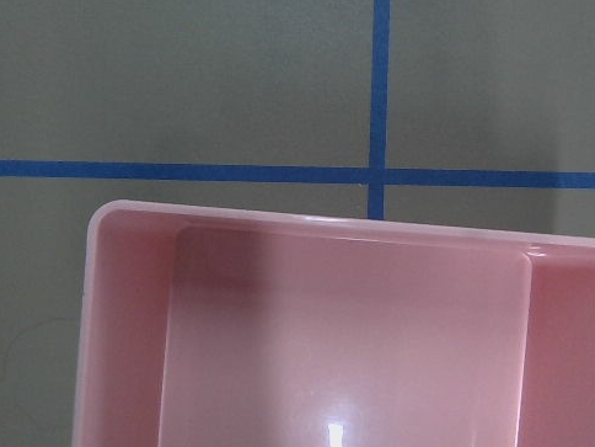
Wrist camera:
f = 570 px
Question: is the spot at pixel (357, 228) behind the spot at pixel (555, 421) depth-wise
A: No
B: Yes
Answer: A: No

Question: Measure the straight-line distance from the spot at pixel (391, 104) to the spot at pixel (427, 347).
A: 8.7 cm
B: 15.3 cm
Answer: B: 15.3 cm

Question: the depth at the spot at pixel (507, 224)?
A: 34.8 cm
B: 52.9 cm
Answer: A: 34.8 cm

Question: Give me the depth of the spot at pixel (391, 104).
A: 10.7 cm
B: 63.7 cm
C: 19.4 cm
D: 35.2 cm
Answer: D: 35.2 cm

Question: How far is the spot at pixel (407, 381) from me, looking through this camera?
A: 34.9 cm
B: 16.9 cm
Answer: A: 34.9 cm

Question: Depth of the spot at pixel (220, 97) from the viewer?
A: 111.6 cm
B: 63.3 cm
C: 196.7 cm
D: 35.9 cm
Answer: D: 35.9 cm

